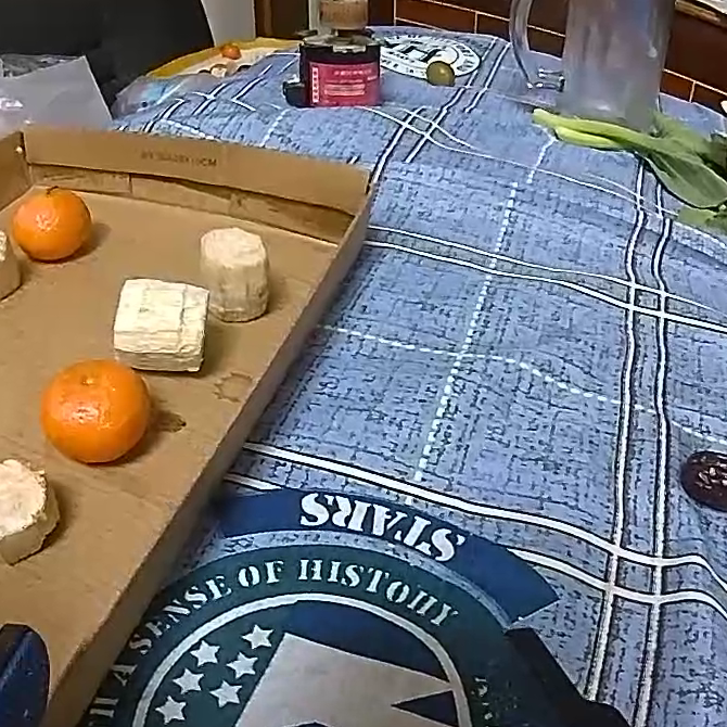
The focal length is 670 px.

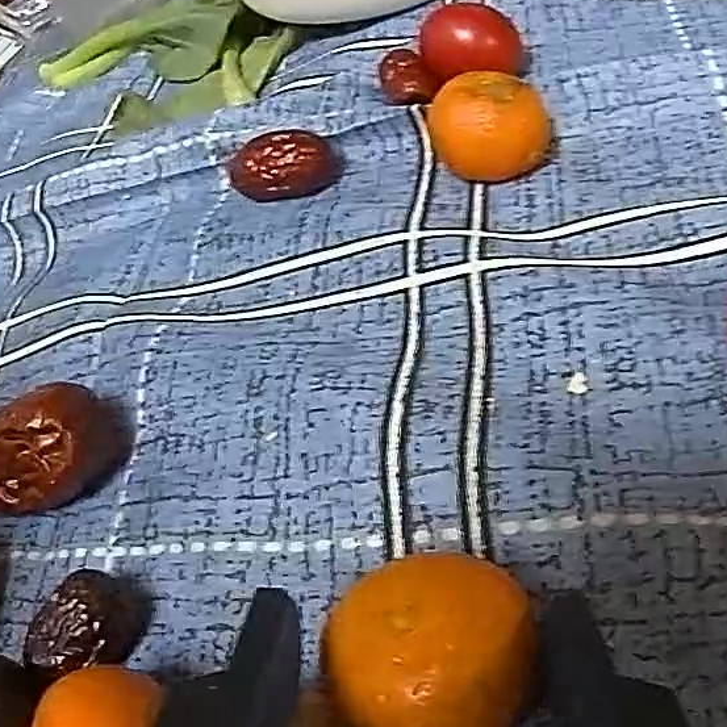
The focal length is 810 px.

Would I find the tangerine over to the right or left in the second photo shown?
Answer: right
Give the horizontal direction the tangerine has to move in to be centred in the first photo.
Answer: right
